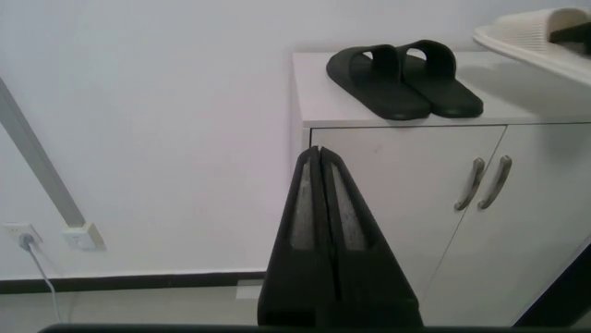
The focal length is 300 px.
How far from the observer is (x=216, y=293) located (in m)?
0.920

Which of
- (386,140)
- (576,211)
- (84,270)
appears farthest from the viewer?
(84,270)

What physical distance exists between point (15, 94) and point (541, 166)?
2.923 ft

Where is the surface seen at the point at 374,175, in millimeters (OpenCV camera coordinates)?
(105, 6, 383)

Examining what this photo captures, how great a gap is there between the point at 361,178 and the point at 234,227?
0.503 metres

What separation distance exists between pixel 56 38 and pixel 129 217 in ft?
1.395

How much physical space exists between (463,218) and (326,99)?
0.281 m

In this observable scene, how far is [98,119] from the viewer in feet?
1.981

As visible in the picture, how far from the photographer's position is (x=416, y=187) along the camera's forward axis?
0.403 meters

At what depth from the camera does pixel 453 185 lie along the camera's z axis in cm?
40.8

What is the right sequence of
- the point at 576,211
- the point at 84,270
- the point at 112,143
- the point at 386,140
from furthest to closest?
the point at 84,270
the point at 112,143
the point at 576,211
the point at 386,140

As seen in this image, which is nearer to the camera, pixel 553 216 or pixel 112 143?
pixel 553 216

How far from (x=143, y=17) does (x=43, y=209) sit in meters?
0.547

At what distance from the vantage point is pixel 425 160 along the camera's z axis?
37.7 cm

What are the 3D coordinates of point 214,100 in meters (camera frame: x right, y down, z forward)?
(-0.153, -0.139, 0.596)

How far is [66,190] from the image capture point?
2.296 ft

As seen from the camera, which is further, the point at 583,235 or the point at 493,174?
the point at 583,235

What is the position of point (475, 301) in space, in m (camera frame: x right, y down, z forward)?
(0.376, 0.267, 0.606)

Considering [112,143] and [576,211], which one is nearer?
[576,211]

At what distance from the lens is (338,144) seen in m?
0.348

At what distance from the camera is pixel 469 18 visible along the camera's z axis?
21.57 inches

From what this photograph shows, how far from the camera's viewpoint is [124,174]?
0.683m

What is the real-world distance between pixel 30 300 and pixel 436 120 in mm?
1181
